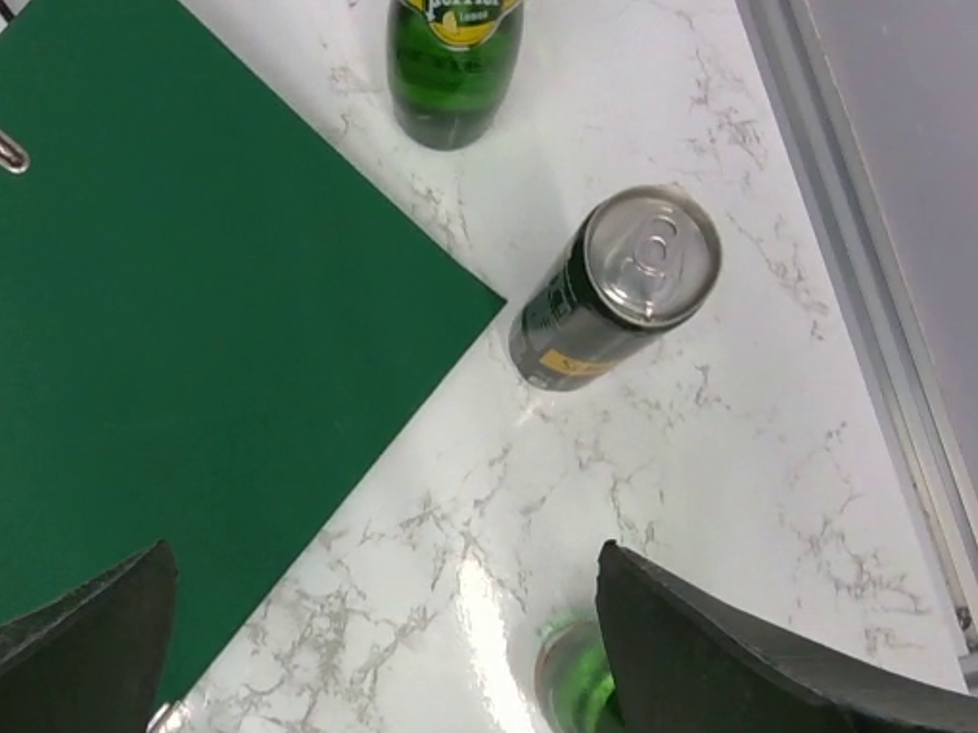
Robot, how far forward along the approach axis is the can near x=635, y=275 from your fingertips?
a. 6.1in
b. 3.8in
c. 2.4in
=> a
Robot, how far forward along the approach axis is the green bottle near x=453, y=54 from your fingertips?
a. 11.4in
b. 24.1in
=> a
Does the end effector need a leftward or rightward shift to align with the can near x=635, y=275?
a. left
b. right
=> b
Sideways distance, fingertips to the green bottle near x=453, y=54?
a. right: 1.3in
b. left: 1.3in
=> a
